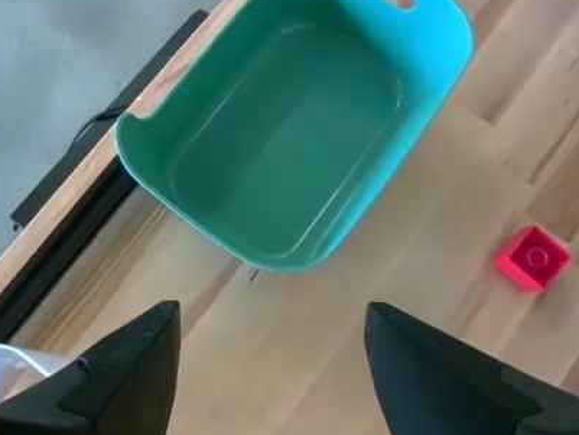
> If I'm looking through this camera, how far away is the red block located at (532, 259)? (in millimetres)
Approximately 312 mm
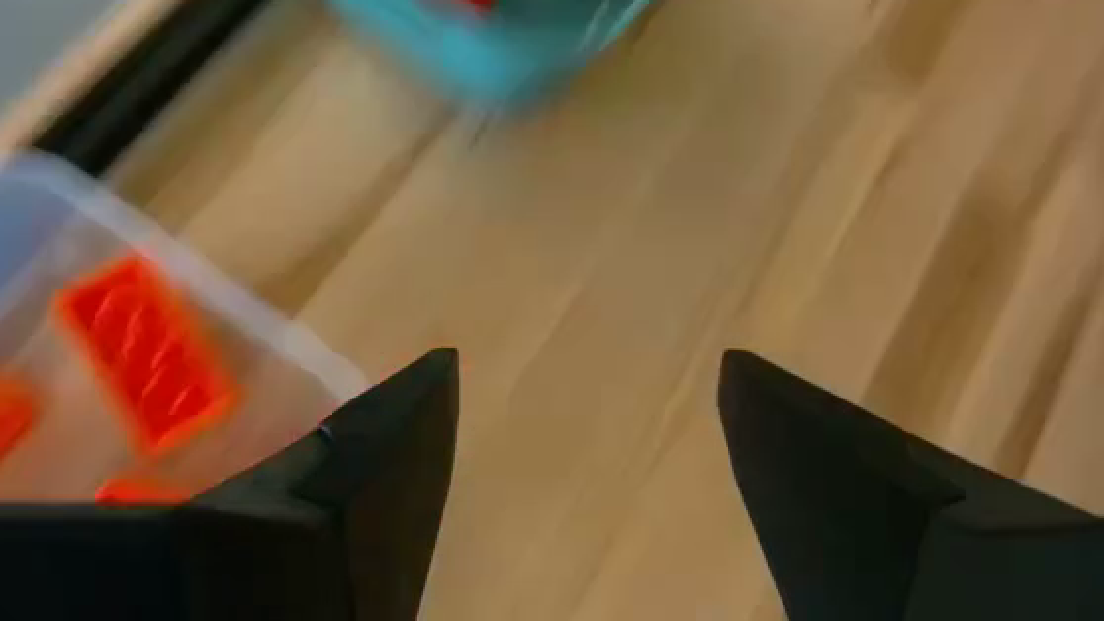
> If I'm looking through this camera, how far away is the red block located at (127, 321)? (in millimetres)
Approximately 221 mm
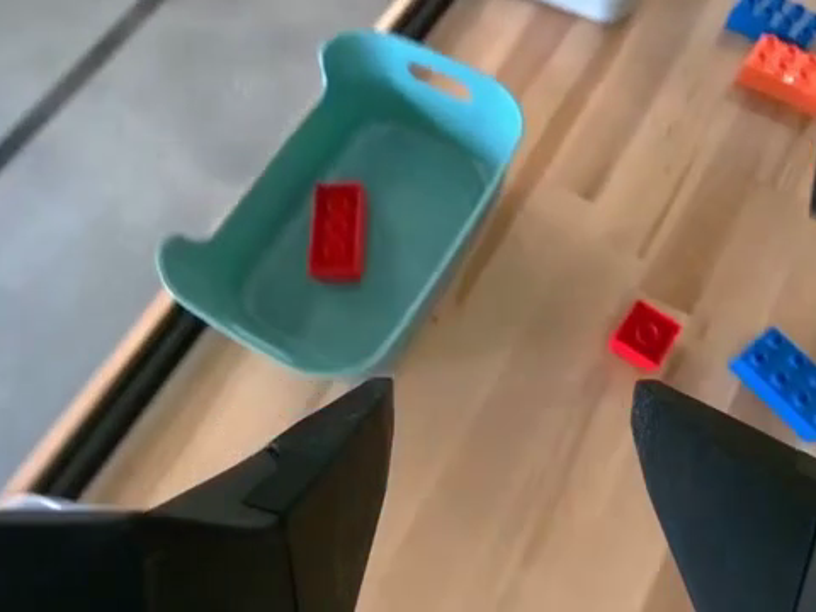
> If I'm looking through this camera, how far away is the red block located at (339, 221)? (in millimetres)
Approximately 366 mm
